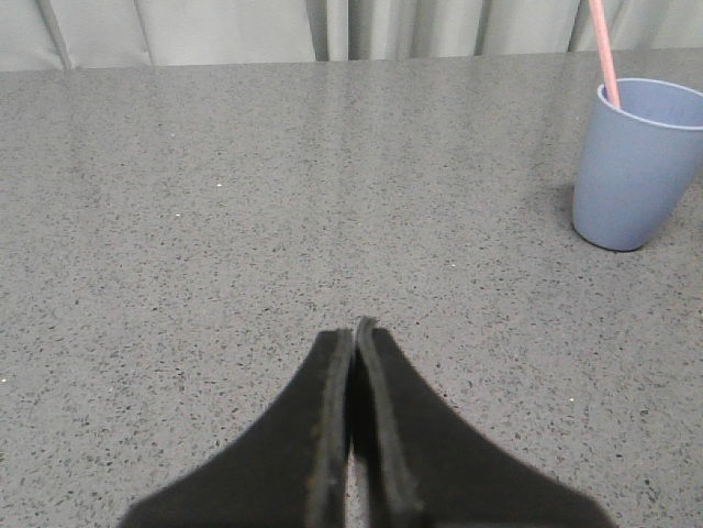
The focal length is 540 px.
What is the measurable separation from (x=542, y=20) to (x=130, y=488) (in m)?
0.714

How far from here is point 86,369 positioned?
295mm

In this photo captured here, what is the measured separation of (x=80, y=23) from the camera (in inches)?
23.32

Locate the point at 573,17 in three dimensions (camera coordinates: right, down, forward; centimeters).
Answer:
(29.6, -29.7, 72.5)

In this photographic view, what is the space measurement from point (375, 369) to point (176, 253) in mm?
304

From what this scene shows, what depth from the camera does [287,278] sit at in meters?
0.358

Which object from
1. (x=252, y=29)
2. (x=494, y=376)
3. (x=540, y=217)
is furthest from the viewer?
(x=252, y=29)

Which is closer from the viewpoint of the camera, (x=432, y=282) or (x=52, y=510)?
(x=52, y=510)

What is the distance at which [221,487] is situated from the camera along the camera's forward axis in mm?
62

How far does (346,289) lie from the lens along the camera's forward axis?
0.352 m

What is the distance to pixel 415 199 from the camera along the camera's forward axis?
0.441m

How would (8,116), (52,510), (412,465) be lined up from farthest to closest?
1. (8,116)
2. (52,510)
3. (412,465)

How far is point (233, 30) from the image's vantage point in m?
0.637

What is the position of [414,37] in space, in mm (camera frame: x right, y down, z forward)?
(84, -271, 728)

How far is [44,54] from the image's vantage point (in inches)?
23.91

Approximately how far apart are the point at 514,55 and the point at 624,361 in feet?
1.706

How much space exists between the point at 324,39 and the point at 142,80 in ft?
0.743

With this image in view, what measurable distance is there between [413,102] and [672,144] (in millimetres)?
307

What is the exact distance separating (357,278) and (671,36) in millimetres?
741

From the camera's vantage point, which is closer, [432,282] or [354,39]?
[432,282]

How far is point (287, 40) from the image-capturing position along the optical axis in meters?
0.656

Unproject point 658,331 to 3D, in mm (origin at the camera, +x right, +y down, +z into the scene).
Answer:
(188, 57, 334)

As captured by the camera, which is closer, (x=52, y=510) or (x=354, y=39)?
(x=52, y=510)
